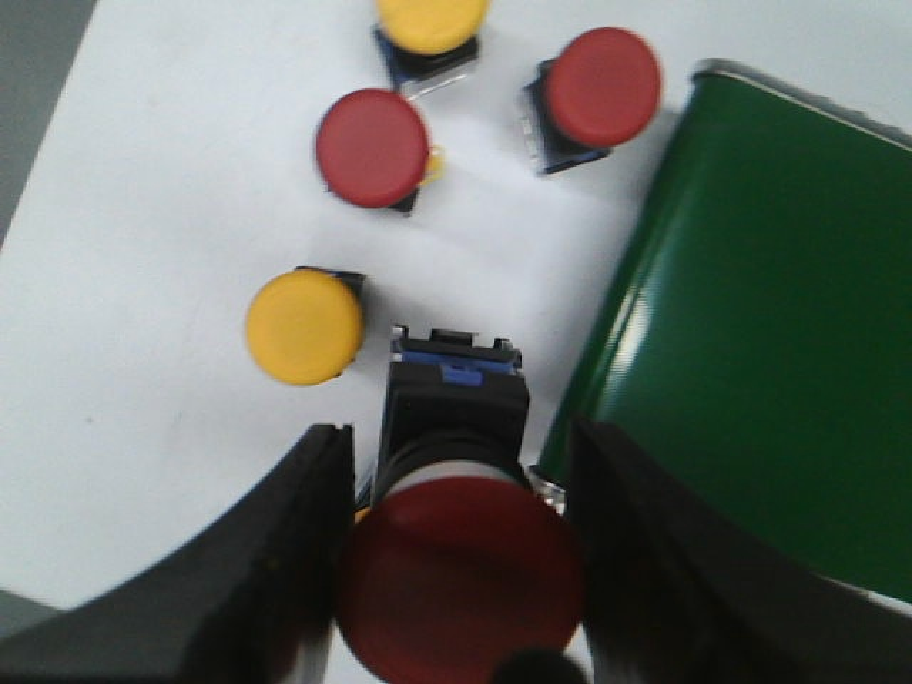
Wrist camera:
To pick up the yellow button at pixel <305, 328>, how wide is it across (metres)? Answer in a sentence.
The yellow button at pixel <305, 328> measures 0.038 m across.
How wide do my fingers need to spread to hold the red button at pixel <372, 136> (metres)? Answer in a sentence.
The span of the red button at pixel <372, 136> from edge to edge is 0.036 m.
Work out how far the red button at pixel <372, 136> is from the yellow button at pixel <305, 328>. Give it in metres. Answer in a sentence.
The direct distance between the red button at pixel <372, 136> and the yellow button at pixel <305, 328> works out to 0.067 m.
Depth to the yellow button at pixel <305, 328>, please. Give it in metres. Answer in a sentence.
The estimated depth of the yellow button at pixel <305, 328> from the camera is 0.230 m.
